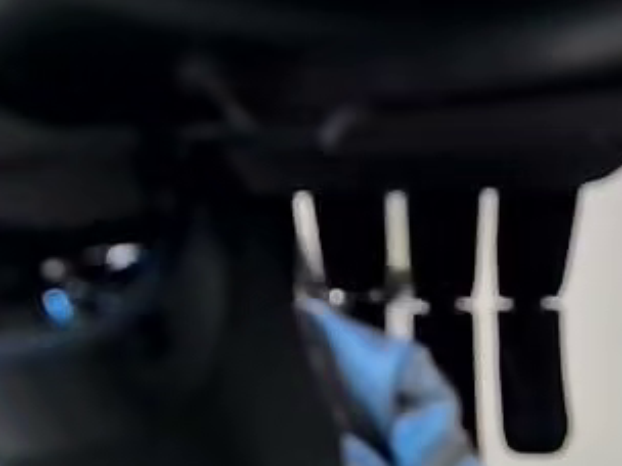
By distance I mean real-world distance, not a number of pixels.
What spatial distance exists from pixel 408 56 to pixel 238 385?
4.2cm

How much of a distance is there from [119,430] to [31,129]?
33mm

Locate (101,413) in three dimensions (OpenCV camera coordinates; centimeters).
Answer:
(-2.4, 2.1, 7.3)

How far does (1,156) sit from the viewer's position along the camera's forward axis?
73mm

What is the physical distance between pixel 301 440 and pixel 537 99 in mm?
54

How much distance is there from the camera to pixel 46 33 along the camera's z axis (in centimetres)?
6.1

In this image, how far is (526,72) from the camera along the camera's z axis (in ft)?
0.204

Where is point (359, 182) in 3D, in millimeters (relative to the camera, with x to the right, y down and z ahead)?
(6, -6, 77)

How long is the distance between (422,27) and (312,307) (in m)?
0.086

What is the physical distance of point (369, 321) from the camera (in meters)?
0.156

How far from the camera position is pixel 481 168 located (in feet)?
0.246

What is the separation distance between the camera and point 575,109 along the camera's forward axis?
64mm

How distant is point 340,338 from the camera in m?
0.142

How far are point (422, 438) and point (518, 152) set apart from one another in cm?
7.3

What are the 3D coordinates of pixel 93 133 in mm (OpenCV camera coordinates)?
(-21, -9, 68)

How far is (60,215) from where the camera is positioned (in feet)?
0.249

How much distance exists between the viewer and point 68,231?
0.079 m
